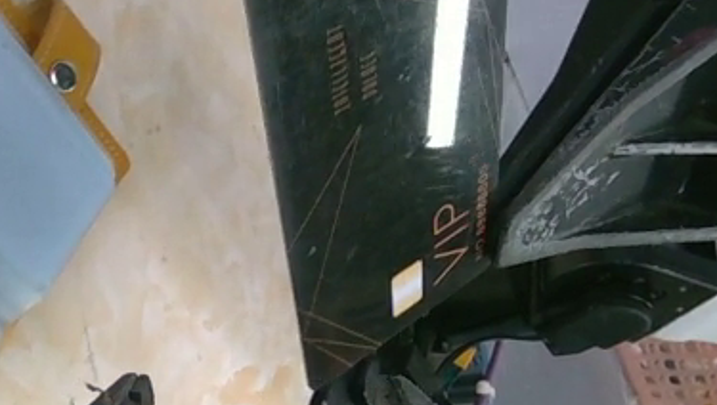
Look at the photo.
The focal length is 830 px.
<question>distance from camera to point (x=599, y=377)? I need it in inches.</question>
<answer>31.6in</answer>
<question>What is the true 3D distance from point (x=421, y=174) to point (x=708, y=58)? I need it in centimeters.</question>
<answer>7.4cm</answer>
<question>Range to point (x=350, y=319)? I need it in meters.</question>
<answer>0.158m</answer>
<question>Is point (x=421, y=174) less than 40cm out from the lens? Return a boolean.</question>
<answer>true</answer>
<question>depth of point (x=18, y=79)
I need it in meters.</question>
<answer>0.237m</answer>
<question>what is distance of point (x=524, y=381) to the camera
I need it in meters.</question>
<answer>0.615m</answer>
